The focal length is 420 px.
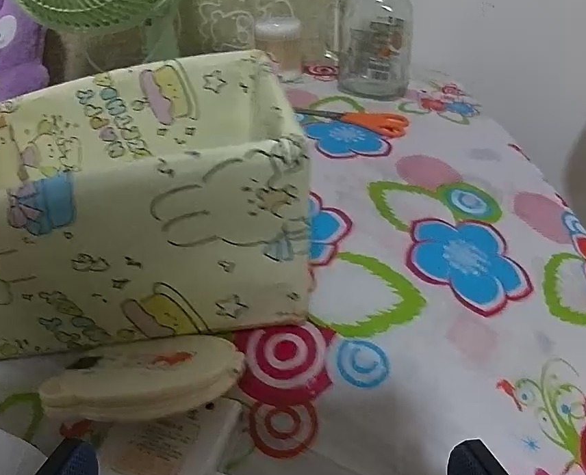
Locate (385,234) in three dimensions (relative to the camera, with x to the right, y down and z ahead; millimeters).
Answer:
(58, -3, 262)

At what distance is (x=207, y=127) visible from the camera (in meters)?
0.282

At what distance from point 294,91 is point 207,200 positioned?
355 mm

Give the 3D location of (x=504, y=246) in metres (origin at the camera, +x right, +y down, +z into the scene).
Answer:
(0.140, 0.000, 0.256)

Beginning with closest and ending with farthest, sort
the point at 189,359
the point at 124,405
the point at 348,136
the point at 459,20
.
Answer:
the point at 124,405 → the point at 189,359 → the point at 348,136 → the point at 459,20

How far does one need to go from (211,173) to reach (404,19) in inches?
14.22

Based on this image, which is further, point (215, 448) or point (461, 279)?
point (461, 279)

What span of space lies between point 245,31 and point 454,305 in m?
0.480

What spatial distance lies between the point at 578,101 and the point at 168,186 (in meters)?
0.733

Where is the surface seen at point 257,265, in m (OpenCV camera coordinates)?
(-0.015, 0.011, 0.172)

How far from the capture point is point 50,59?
521mm

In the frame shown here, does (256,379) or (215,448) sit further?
(256,379)

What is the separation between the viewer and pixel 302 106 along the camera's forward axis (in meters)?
0.427

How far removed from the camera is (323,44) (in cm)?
54.8

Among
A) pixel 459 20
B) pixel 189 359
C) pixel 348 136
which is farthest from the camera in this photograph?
pixel 459 20

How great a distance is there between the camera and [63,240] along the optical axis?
14.5 centimetres

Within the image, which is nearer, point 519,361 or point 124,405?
point 124,405

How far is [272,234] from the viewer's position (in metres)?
0.165

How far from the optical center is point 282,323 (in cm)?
20.0

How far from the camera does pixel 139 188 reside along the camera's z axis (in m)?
0.139

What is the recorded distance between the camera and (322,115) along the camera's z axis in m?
0.408

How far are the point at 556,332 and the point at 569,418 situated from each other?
2.15 inches

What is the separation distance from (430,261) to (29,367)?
236 millimetres
